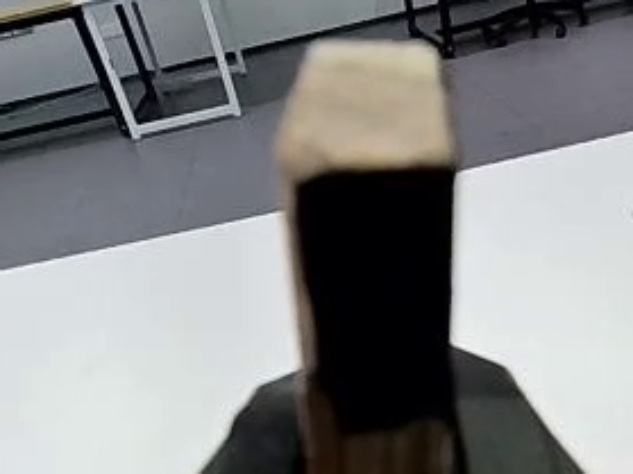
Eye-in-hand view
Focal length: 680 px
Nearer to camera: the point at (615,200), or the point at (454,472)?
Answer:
The point at (454,472).
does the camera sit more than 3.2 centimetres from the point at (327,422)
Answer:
Yep.
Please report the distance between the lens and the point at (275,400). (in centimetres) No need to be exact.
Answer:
Approximately 8 centimetres.
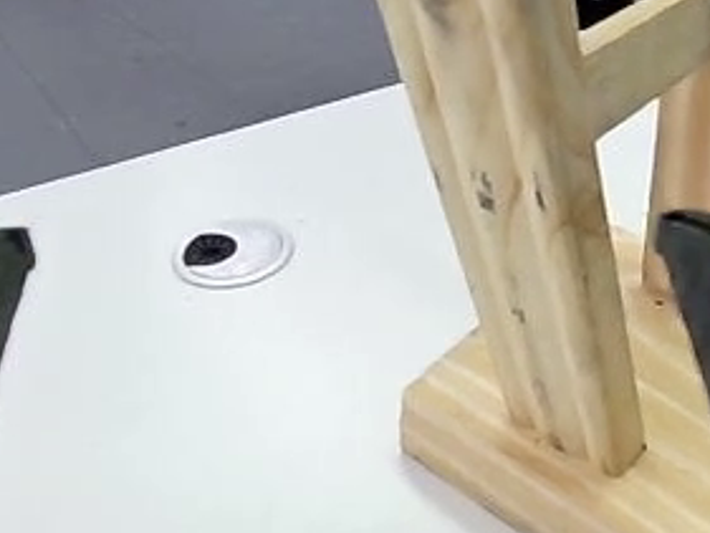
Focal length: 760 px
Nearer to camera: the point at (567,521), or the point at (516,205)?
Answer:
The point at (516,205).
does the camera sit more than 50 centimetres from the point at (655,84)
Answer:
Nope.
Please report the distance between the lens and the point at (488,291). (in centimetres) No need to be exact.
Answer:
Approximately 22 centimetres.
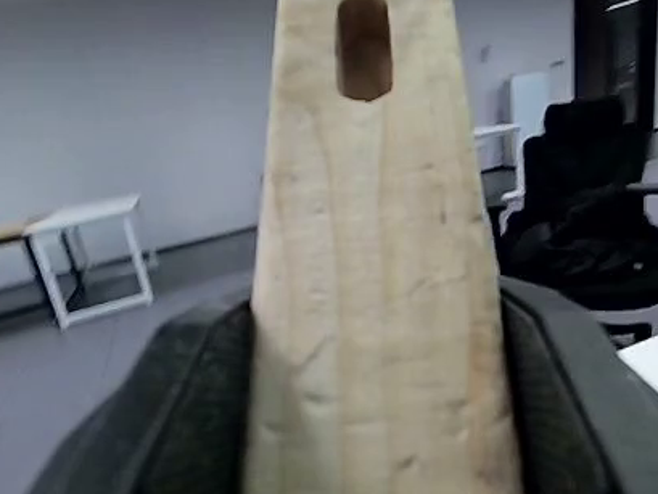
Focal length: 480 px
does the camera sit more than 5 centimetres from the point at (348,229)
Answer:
Yep.
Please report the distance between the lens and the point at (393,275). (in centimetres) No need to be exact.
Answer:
Approximately 8 centimetres.
